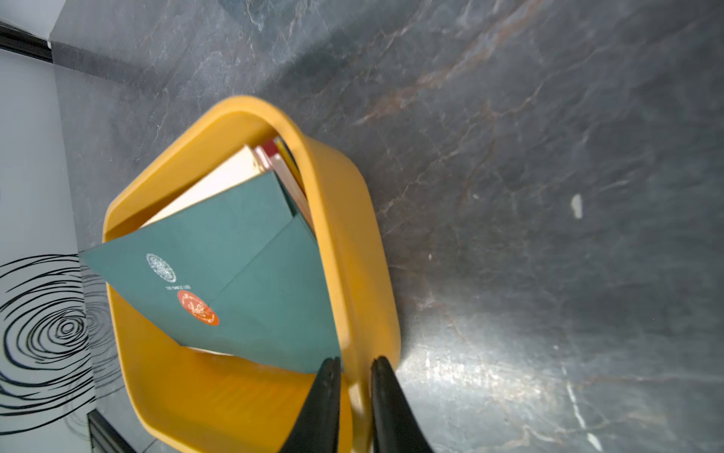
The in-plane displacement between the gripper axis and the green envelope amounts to 8 centimetres to the left and 0 centimetres up.
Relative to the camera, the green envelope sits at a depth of 15 centimetres.
